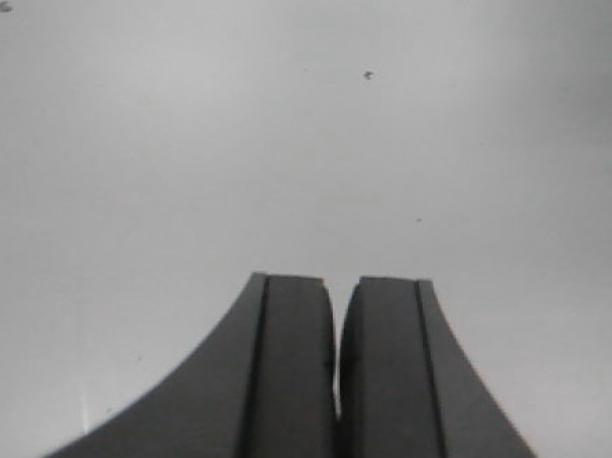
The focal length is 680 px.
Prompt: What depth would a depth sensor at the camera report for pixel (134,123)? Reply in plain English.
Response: Roughly 1.29 m.

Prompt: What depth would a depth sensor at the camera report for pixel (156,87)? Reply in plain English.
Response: Roughly 1.37 m.

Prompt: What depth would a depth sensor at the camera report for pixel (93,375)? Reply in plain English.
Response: Roughly 1.01 m.

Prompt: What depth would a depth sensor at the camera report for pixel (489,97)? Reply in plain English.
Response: Roughly 1.54 m.

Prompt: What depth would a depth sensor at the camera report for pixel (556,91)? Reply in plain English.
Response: Roughly 1.58 m.

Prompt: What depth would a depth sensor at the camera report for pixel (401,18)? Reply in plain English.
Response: Roughly 1.63 m.

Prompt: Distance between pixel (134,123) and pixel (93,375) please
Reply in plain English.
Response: Roughly 0.50 m in a straight line.

